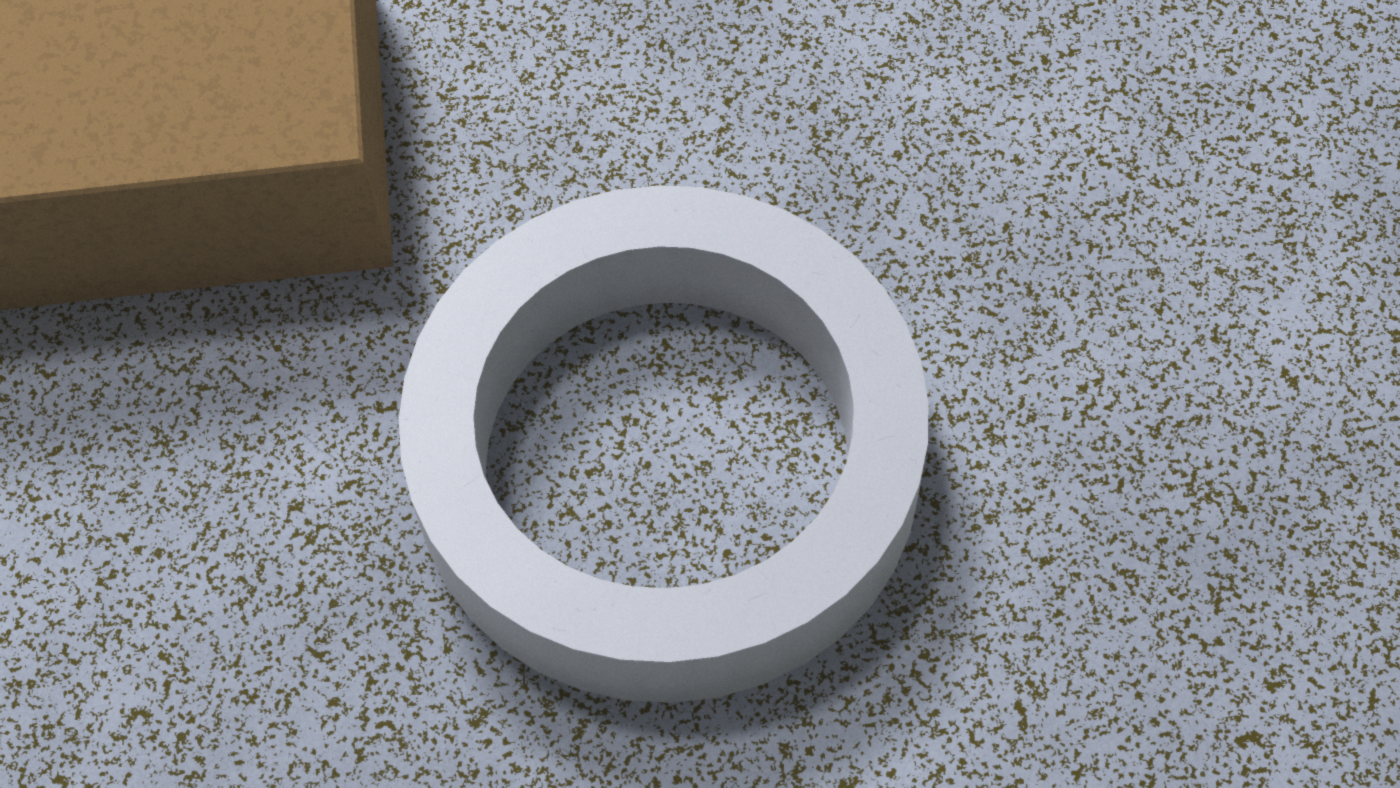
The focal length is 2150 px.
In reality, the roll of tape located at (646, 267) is ten centimetres wide.
